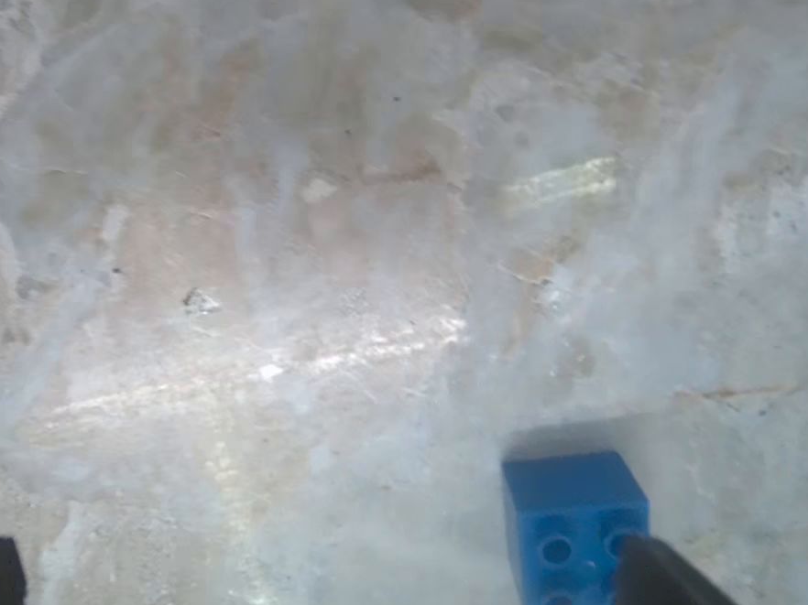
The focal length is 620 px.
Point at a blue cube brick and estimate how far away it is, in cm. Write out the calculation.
Pixel: (577, 502)
Opposite edges: (508, 544), (646, 530)
Size in the image = sqrt((646 - 508)^2 + (544 - 530)^2) = 139 px
Actual size ≈ 3.3 cm
Distance = focal length * actual size / size in the image = 620 * 3.3 / 139 = 14.7 cm
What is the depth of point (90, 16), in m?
0.147
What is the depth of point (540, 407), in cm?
16.6
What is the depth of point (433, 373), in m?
0.165
